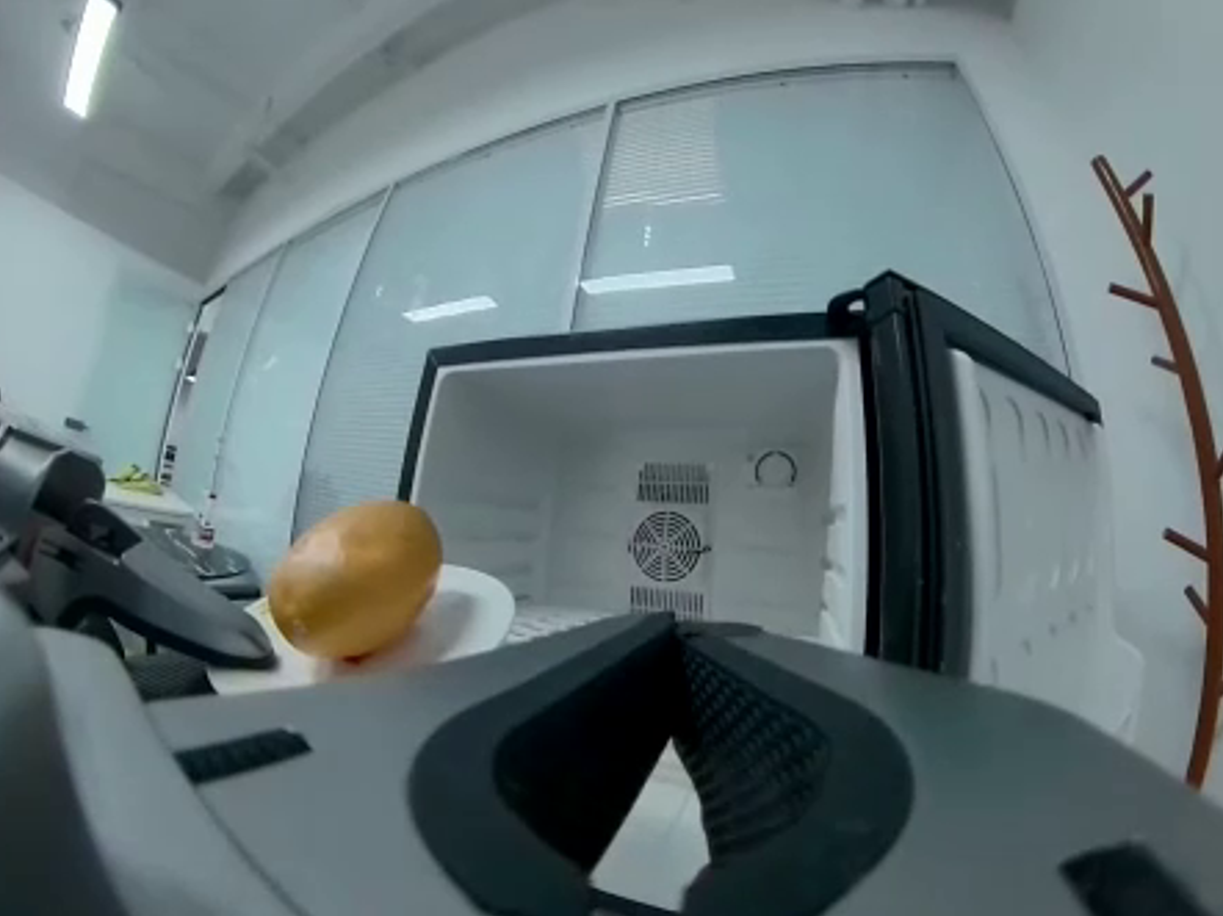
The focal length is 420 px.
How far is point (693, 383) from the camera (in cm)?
33.5
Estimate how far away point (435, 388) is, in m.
0.36
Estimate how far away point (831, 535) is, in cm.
29.3
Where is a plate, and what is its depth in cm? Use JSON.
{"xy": [469, 612], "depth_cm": 19.2}
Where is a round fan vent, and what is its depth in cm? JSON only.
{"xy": [665, 543], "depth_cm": 45.6}
